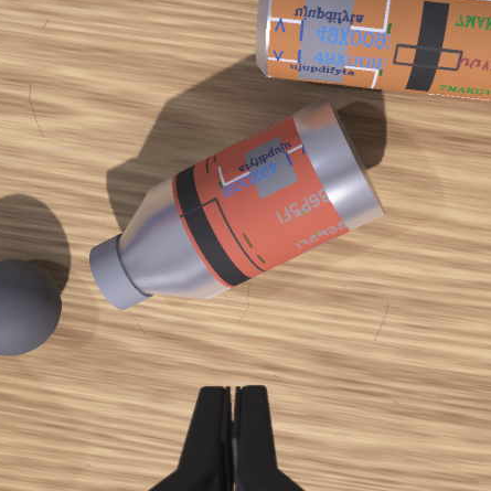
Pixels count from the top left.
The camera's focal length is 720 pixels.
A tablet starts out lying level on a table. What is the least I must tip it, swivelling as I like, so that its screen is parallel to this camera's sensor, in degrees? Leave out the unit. 19
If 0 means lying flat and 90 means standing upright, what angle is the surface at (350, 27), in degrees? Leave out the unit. 9
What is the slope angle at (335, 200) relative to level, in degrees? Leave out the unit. 16
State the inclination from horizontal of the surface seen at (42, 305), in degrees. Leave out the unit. 64
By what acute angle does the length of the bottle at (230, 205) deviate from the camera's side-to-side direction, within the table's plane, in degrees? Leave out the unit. 28
